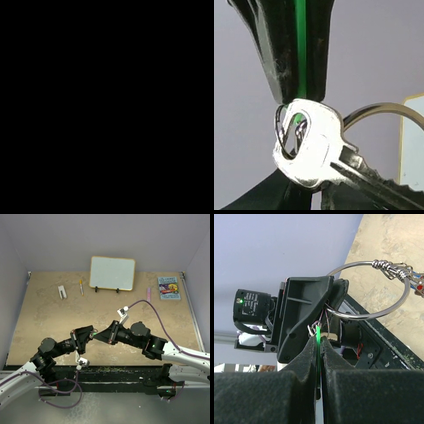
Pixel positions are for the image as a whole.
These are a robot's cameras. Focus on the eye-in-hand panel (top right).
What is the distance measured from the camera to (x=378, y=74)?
799 mm

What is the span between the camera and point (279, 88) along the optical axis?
0.325 feet

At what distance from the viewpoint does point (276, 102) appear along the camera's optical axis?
789 mm

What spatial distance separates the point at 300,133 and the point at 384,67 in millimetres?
731

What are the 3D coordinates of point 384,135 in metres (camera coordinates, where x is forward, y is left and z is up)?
(0.749, -0.148, -0.068)

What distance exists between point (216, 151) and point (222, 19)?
354 millimetres

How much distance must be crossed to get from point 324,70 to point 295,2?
0.022 meters

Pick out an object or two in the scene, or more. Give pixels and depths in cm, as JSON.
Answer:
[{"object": "silver key", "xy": [309, 147], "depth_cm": 9.6}]

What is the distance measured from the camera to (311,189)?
97 mm

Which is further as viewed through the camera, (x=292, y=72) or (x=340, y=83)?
(x=340, y=83)

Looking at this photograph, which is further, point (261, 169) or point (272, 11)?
point (261, 169)

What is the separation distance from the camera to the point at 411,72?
0.798 meters

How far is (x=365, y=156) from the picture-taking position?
735 mm

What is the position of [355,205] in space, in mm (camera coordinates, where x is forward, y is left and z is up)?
(83, -9, -25)

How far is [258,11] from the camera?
104 mm

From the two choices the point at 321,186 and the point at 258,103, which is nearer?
the point at 321,186

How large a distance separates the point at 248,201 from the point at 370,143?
2.209ft

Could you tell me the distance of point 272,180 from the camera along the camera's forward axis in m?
0.103
